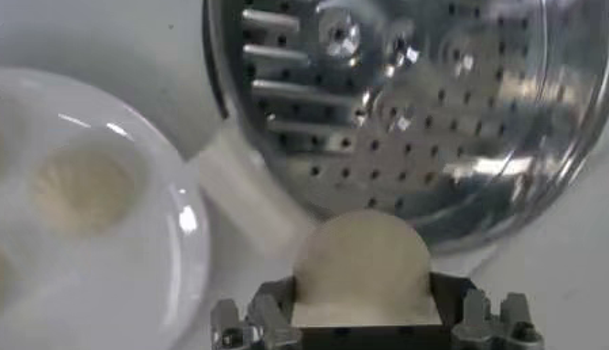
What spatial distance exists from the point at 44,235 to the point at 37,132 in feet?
0.315

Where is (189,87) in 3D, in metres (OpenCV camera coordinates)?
(-0.112, -0.086, 0.459)

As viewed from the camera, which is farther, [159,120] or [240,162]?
[159,120]

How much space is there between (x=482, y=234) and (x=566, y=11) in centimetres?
20.3

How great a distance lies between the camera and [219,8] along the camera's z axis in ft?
0.993

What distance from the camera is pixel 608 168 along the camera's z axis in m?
0.568

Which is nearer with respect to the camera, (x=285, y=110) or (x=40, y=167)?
(x=285, y=110)

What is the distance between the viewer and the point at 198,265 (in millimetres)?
459

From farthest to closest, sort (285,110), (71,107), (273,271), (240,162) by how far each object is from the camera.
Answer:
(273,271) > (71,107) > (285,110) > (240,162)

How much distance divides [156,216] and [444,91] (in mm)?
297

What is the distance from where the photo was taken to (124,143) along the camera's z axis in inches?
17.18

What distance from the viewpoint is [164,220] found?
0.457 m

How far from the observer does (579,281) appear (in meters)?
0.571

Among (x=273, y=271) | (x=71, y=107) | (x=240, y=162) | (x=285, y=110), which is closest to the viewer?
(x=240, y=162)

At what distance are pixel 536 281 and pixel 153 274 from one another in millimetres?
467

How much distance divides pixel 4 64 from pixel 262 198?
29.6 centimetres

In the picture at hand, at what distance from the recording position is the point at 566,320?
1.873 ft

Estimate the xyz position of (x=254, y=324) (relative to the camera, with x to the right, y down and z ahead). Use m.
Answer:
(-0.018, 0.056, 0.168)

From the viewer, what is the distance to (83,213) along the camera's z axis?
0.445 meters

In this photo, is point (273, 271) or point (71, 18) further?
point (273, 271)

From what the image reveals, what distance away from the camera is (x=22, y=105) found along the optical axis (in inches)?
16.22

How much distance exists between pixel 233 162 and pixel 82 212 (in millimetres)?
239

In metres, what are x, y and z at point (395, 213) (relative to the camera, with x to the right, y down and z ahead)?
(0.076, 0.032, 0.365)
